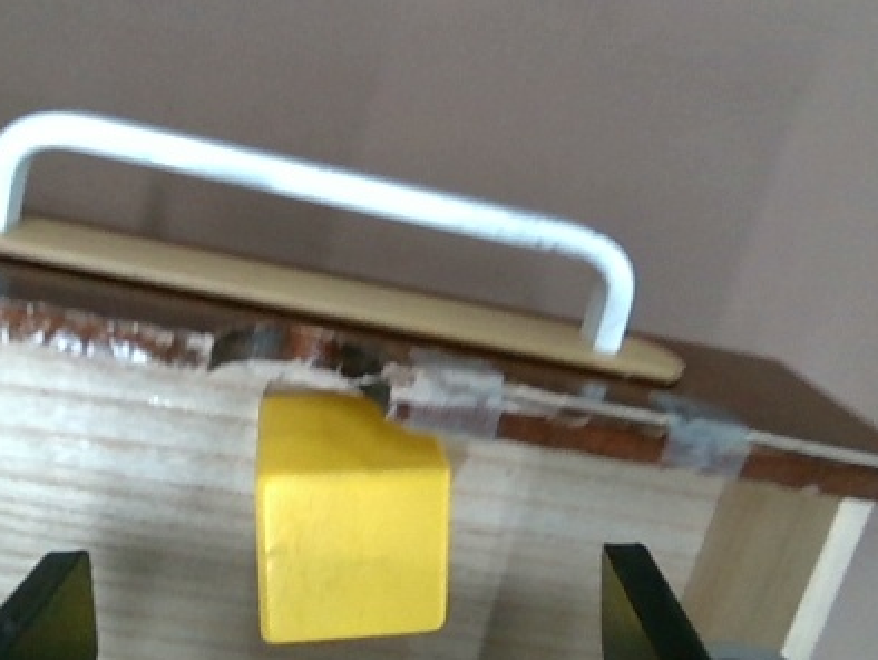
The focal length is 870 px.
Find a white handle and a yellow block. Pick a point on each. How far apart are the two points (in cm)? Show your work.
White handle: at (301, 188), depth ~ 21.0 cm
Yellow block: at (353, 520), depth ~ 21.2 cm
Difference in the image plane ~ 8.3 cm
Depth difference = 21.2 - 21.0 = 0.2 cm
Total distance = sqrt(difference in the image plane**2 + depth difference**2) = sqrt(8.3**2 + 0.2**2) = 8.3 cm
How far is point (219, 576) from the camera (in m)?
0.272
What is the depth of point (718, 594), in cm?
27.7
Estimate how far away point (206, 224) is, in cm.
35.8
